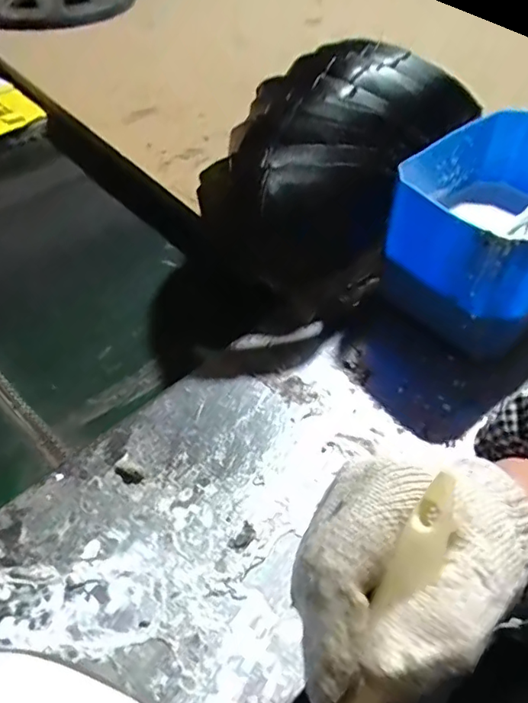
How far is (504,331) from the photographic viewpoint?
430mm

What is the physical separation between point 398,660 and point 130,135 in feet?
2.081

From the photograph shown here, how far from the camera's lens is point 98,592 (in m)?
0.336

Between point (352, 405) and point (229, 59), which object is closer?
point (352, 405)

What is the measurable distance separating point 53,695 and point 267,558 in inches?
5.67

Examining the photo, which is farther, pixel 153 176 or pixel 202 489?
pixel 153 176

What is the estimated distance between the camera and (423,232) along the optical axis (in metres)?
0.413

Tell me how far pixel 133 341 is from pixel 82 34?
2.140 feet

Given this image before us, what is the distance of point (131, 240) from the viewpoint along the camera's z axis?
59.9 cm

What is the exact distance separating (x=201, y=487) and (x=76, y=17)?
2.741ft

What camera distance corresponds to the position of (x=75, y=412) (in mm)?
451

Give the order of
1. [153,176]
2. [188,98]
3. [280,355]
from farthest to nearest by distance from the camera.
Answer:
1. [188,98]
2. [153,176]
3. [280,355]

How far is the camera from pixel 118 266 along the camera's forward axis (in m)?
0.590

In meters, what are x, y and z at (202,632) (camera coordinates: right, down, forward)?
(-0.036, 0.164, 0.319)

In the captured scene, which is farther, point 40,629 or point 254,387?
point 254,387

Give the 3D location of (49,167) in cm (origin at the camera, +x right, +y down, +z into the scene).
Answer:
(-26.4, -22.7, 67.6)

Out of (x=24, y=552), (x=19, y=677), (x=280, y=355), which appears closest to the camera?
(x=19, y=677)

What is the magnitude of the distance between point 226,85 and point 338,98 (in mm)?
331

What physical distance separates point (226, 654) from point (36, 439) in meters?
0.226

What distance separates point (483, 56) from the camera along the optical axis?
1.831ft

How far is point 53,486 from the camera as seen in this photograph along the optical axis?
384 millimetres

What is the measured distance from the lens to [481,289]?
1.324 ft

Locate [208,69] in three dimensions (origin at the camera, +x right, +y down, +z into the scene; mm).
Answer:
(-79, -405, 784)
